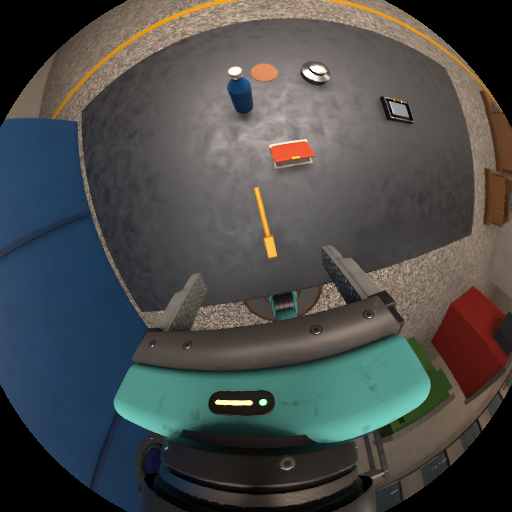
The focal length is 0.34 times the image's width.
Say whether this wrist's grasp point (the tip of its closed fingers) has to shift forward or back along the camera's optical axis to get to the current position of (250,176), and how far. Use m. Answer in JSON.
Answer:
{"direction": "forward", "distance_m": 0.348}

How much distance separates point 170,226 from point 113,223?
31.5cm

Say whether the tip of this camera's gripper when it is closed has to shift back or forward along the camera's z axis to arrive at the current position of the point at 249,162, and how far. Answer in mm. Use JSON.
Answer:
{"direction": "forward", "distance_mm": 329}

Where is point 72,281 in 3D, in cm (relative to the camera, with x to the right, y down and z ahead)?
(-189.2, 26.3, 103.6)

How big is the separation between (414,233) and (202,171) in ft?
2.967

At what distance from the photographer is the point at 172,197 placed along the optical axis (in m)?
0.528

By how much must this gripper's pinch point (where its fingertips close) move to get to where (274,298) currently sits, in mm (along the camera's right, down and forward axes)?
(97, 222, 776)

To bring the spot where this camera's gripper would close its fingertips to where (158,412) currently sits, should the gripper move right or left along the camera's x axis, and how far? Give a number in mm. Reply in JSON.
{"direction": "left", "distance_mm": 35}

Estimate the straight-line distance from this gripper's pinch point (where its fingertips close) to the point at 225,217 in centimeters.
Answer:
43.9

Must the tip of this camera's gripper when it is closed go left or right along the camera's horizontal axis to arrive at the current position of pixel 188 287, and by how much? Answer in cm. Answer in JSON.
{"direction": "left", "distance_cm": 6.0}

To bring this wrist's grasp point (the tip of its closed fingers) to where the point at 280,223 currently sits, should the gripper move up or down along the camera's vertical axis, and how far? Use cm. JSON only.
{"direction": "up", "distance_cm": 12.0}

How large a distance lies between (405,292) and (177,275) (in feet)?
8.530

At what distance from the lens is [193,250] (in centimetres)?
60.6

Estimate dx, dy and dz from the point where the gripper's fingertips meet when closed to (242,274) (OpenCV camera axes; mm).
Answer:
(-55, 57, 487)

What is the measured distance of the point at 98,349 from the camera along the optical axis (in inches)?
43.94

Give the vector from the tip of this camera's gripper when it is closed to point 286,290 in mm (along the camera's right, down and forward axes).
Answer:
(116, 123, 511)

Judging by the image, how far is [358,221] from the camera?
54.1 cm

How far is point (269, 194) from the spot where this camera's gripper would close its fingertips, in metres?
0.425

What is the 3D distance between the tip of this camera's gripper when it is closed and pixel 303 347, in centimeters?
10.5

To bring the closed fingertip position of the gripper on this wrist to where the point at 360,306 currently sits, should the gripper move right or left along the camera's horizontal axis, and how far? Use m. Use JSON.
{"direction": "right", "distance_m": 0.036}
